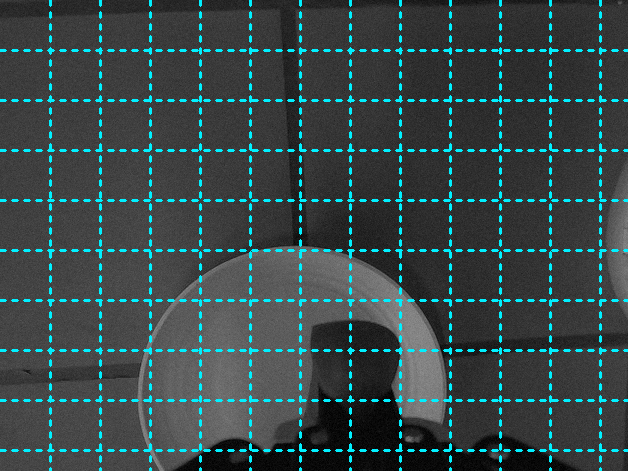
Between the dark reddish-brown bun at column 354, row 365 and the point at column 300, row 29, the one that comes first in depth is the dark reddish-brown bun at column 354, row 365.
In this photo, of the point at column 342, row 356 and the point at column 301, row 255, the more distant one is the point at column 301, row 255.
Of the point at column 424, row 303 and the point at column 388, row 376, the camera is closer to the point at column 388, row 376.
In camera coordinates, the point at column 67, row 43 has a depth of 11 inches.
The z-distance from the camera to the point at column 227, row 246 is 12 inches.
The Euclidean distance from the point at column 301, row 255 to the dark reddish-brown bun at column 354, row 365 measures 6 inches.
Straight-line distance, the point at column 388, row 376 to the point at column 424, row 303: 7 inches.
